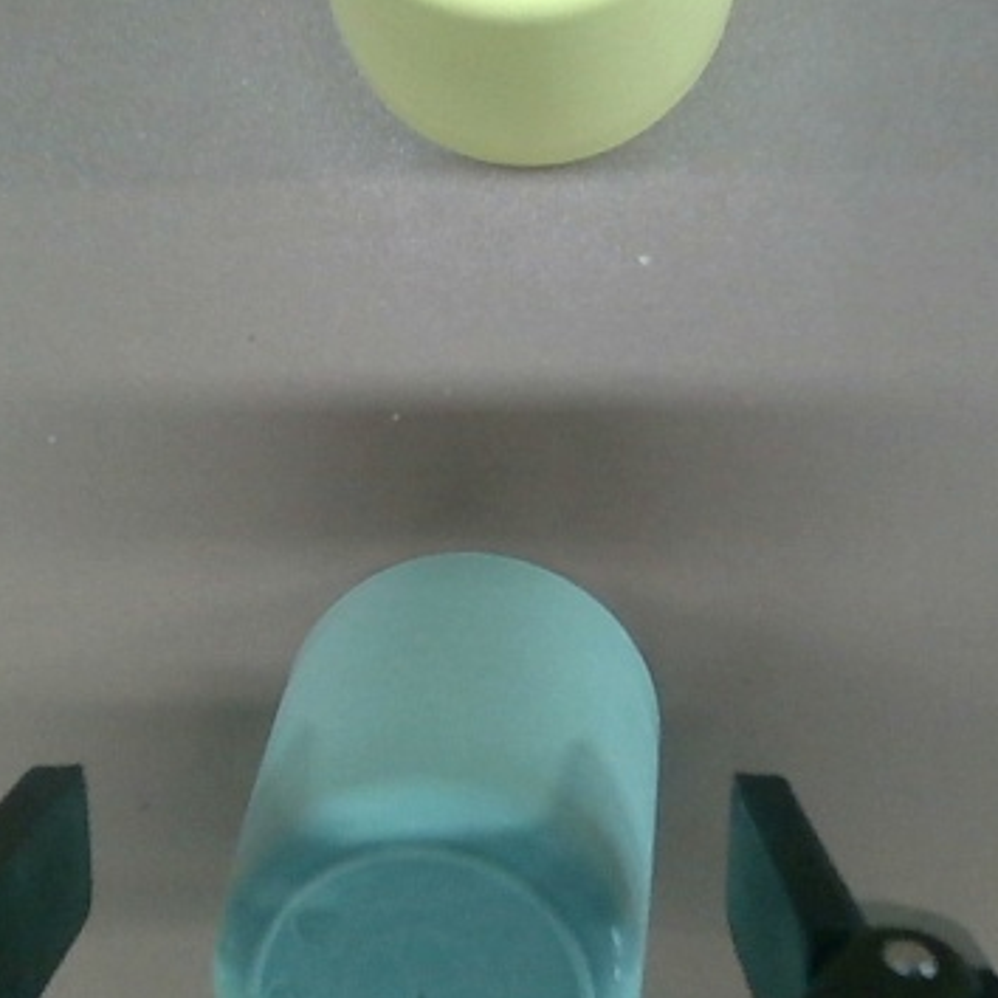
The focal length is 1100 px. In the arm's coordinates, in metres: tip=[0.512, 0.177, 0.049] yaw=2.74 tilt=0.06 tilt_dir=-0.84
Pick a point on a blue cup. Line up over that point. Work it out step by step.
Blue cup: pixel (444, 858)
Spot straight below the gripper: (420, 801)
Offset right in the picture ≈ 0.007 m
Offset up in the picture ≈ 0.007 m (measured in the arm's xy plane; from this camera angle, the point appears below the landing spot)
Picture right, in the arm's axes = (cos(yaw), sin(yaw)) = (cos(2.74), sin(2.74)) = (-0.920, 0.391)
Picture up, in the arm's axes = (-sin(yaw), cos(yaw)) = (-0.391, -0.920)
Move = offset right * picture right + offset up * picture up = 0.007 * (-0.920, 0.391) + 0.007 * (-0.391, -0.920) = (-0.009, -0.004) m
Target = tip + move = (0.512, 0.177) + (-0.009, -0.004) = (0.503, 0.173) m
Length of the move = sqrt((-0.009)^2 + (-0.004)^2) = 0.010 m
Lined up to begin with (within 0.02 m)? 0.010 < 0.02, so yes
